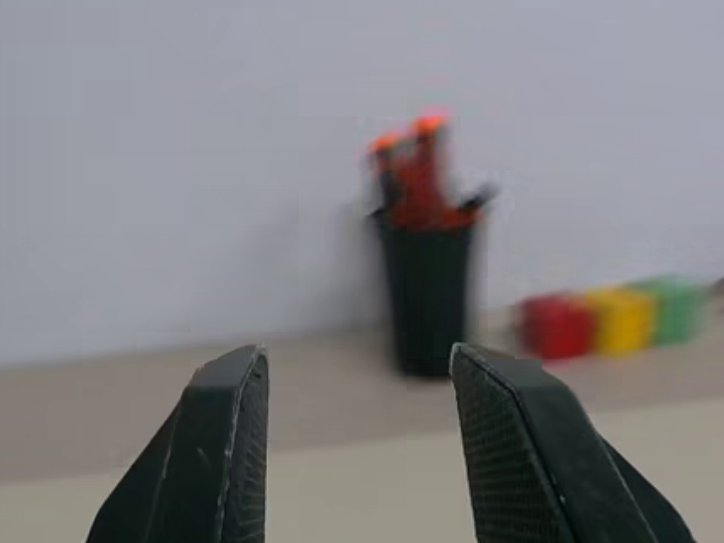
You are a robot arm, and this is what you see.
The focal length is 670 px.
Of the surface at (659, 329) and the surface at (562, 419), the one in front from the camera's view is the surface at (562, 419).
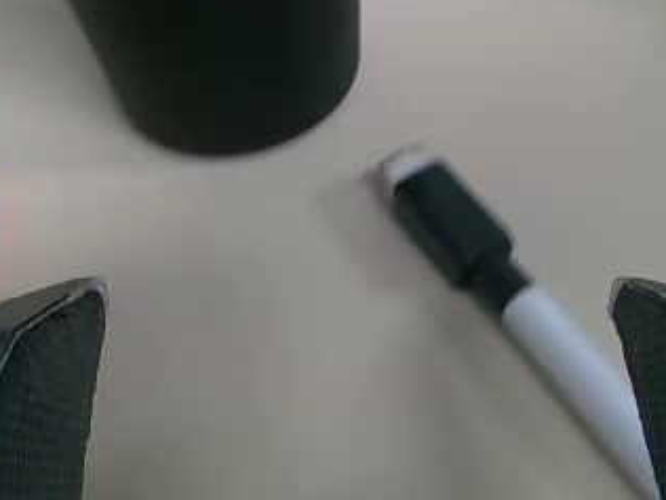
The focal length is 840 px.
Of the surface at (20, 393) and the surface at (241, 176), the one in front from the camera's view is the surface at (20, 393).
